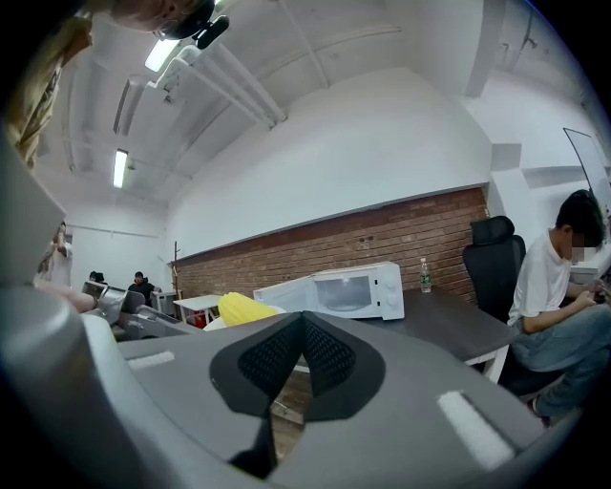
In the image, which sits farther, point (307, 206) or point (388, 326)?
point (307, 206)

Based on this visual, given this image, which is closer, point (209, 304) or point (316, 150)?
point (316, 150)

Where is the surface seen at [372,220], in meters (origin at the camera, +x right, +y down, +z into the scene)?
(0.534, -0.173, 1.089)

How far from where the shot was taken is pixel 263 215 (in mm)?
1416

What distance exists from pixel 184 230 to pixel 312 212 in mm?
2679

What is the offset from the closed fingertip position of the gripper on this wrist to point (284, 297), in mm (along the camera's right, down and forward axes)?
(-77, 169, 442)

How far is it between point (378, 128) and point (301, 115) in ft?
2.95

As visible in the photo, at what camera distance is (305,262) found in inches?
51.98

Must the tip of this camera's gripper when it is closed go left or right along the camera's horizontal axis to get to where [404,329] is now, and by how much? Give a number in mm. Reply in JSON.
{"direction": "right", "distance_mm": 402}

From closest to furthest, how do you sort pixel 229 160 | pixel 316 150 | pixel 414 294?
1. pixel 414 294
2. pixel 316 150
3. pixel 229 160

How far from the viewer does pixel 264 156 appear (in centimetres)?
148.9

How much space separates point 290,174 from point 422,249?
4.274ft

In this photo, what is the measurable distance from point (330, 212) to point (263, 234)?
71.3cm

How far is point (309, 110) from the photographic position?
128.9 centimetres

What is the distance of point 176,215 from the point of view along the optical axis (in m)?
2.69

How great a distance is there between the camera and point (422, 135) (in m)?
0.81

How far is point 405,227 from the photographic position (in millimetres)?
977

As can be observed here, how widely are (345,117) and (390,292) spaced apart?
4.948 feet

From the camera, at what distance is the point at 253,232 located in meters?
1.46

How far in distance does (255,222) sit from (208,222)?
1.02m

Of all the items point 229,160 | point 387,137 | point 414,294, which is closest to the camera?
point 414,294

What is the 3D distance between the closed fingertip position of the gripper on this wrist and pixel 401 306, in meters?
0.64

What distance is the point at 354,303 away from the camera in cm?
71.2

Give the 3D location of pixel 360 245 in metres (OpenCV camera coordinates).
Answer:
(0.437, 0.034, 1.119)

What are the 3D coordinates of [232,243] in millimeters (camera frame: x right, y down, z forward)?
(-896, 16, 1646)

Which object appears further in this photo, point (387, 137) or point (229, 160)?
point (229, 160)

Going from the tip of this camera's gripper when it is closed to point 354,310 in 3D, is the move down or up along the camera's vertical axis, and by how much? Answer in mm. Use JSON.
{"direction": "down", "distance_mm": 294}
